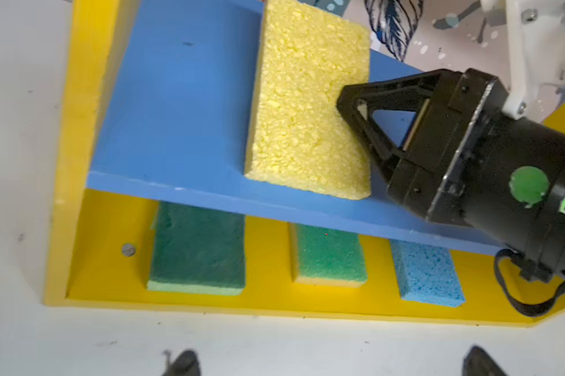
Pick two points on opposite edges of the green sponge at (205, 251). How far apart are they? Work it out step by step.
Actual size ≈ 6.7 cm
Edge pixels: (154, 245), (245, 257)
Size in pixels = sqrt((245 - 154)^2 + (257 - 245)^2) = 92 px
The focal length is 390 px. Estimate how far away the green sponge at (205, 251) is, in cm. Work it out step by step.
Distance from the camera = focal length * actual size / size in pixels = 390 * 6.7 / 92 = 28.4 cm
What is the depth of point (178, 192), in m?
0.192
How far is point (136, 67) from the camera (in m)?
0.224
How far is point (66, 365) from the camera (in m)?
0.242
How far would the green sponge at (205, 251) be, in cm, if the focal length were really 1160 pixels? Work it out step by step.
Distance from the camera = focal length * actual size / size in pixels = 1160 * 6.7 / 92 = 84.5 cm
